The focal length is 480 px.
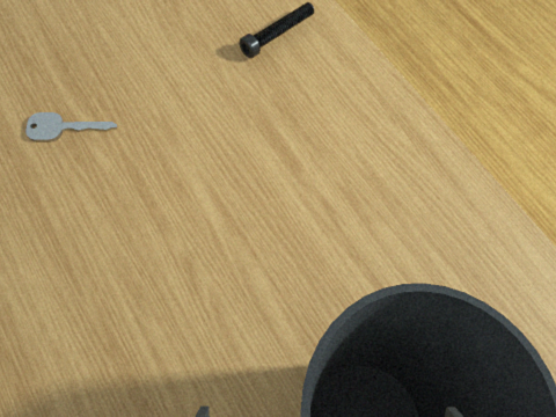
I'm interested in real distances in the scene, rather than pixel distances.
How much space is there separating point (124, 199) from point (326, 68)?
0.17 metres

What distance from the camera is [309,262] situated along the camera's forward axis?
27.4 centimetres

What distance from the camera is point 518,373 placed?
0.17m

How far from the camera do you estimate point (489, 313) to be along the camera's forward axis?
0.17 m

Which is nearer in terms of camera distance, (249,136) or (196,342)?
(196,342)

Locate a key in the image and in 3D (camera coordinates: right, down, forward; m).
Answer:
(56,126), at (-0.135, -0.050, 0.295)

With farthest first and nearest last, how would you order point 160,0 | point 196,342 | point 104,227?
point 160,0 → point 104,227 → point 196,342

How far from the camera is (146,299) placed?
0.26 m

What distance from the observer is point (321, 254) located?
277mm

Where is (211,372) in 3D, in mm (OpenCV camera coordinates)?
(-34, 83, 244)

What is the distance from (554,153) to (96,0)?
1.14 metres

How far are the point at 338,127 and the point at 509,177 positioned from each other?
36.85 inches

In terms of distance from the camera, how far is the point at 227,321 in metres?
0.26

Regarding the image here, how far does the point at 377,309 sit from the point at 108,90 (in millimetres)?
231

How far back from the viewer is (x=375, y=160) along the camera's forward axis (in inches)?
12.15

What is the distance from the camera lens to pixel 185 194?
11.28 inches

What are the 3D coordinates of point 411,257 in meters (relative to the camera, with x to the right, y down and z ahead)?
(0.079, 0.029, 0.281)

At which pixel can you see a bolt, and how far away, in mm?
(275, 30), 335 mm

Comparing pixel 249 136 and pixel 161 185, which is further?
pixel 249 136
